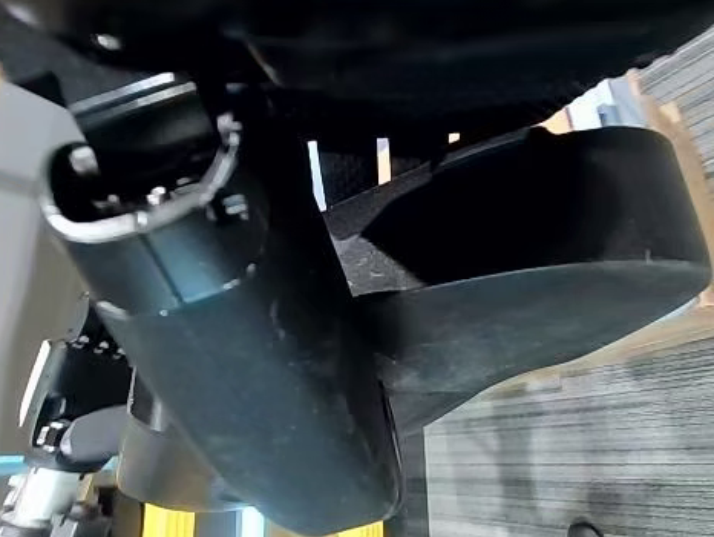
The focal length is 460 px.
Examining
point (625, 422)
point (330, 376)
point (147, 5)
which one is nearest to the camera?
point (147, 5)

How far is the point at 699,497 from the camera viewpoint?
61.3cm

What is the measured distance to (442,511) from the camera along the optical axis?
3.137 feet

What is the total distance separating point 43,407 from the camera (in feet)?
1.155

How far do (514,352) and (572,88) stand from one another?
43 mm

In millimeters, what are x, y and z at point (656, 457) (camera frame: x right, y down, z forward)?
(451, 285, 663)

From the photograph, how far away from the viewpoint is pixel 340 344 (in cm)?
6.9

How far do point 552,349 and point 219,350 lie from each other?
5.8 centimetres

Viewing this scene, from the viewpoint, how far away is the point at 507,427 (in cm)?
86.7

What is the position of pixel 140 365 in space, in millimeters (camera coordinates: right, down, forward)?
(-29, 13, 62)

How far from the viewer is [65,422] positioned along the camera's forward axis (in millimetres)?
356

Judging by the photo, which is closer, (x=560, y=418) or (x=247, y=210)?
(x=247, y=210)

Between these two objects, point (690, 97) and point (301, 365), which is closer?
point (301, 365)

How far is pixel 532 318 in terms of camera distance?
7.6cm

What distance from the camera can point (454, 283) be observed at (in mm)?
72

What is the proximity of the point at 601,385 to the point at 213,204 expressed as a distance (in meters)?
0.835

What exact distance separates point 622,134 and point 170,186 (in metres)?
0.076

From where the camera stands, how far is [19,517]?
13.42 inches

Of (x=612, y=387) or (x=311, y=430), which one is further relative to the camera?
(x=612, y=387)

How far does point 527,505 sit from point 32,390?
31.19 inches

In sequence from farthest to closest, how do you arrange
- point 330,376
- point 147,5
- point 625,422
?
point 625,422 → point 330,376 → point 147,5

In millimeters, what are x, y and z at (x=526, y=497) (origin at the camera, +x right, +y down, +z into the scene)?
(309, 419, 806)
